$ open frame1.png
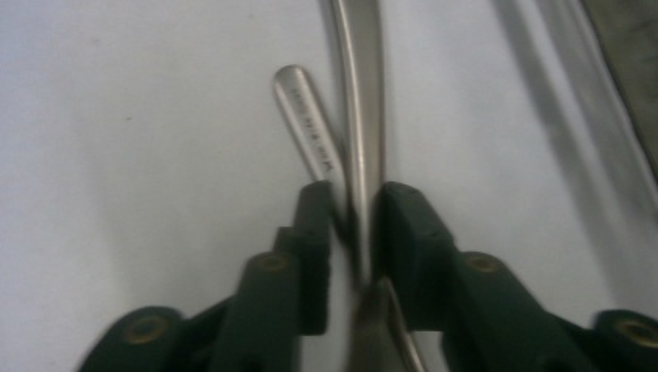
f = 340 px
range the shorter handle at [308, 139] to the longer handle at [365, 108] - 2.5 centimeters.
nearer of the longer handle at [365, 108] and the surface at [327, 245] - The surface at [327, 245].
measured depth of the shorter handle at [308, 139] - 11.2 centimeters.
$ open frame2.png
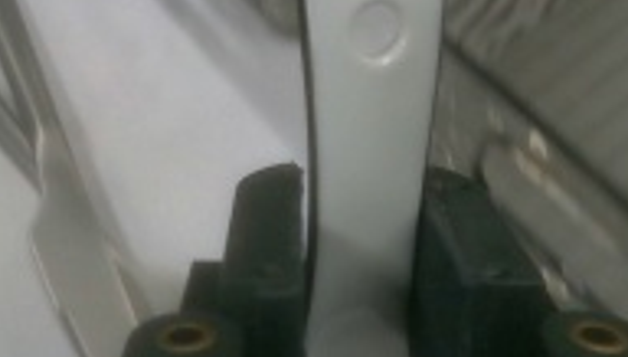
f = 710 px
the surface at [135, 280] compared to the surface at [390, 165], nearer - The surface at [390, 165].
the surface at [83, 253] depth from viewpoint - 20.5 centimeters.
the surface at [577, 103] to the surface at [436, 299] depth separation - 14.6 centimeters.
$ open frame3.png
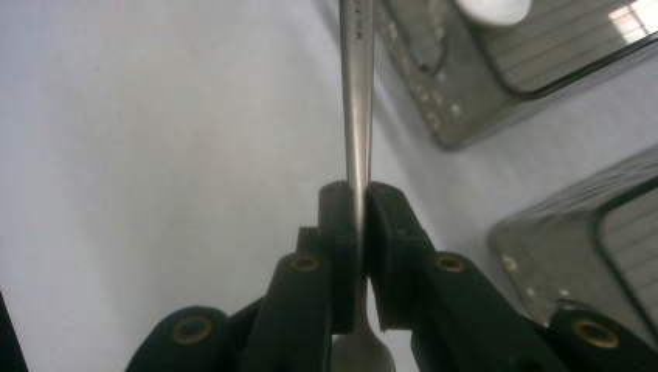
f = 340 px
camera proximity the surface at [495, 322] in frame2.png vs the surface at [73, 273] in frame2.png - The surface at [495, 322] in frame2.png.
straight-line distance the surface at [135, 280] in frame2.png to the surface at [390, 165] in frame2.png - 14.1 centimeters.
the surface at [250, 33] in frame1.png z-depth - 11.6 centimeters.
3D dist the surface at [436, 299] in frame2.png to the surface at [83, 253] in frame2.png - 14.7 centimeters.
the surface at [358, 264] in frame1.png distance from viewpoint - 9.3 centimeters.
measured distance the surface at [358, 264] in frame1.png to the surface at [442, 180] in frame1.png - 4.1 centimeters.
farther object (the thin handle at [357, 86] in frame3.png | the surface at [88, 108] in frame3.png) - The surface at [88, 108] in frame3.png.
